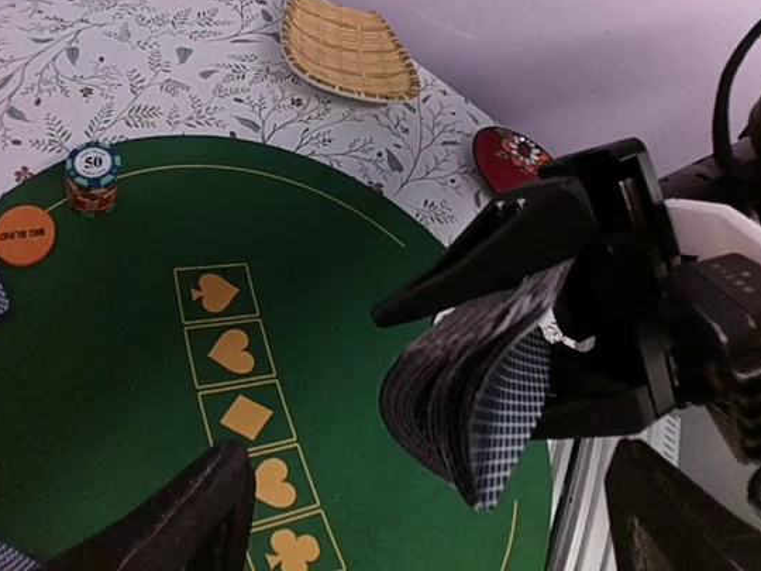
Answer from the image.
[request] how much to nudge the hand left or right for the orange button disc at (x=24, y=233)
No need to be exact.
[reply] left 28cm
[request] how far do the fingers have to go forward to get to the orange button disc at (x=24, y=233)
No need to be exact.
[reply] about 16cm
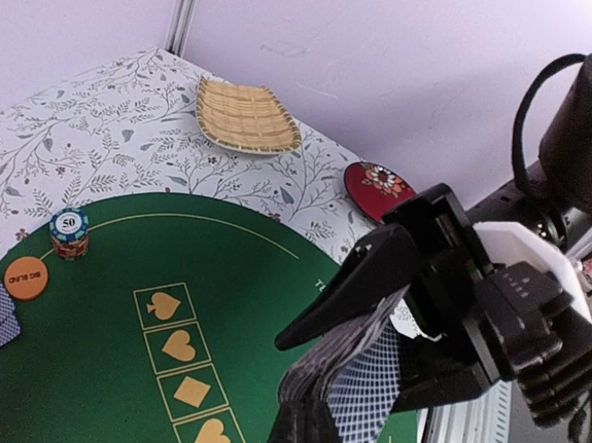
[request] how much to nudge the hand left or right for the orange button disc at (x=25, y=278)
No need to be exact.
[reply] left 27cm
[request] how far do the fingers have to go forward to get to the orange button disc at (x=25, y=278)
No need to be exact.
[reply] about 16cm
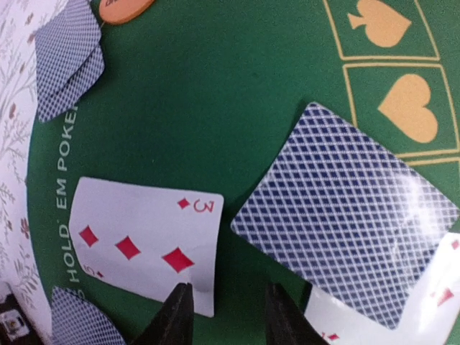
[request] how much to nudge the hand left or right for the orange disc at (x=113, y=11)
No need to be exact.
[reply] left 7cm
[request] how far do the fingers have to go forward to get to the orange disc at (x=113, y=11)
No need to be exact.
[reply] about 9cm
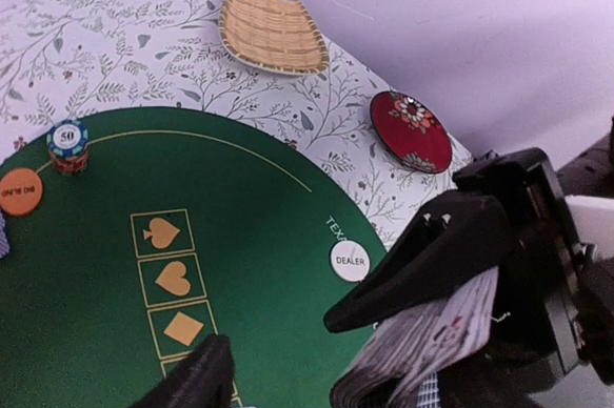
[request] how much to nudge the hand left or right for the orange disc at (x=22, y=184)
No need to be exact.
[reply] left 29cm
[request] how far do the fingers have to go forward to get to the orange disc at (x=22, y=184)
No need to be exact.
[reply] about 15cm
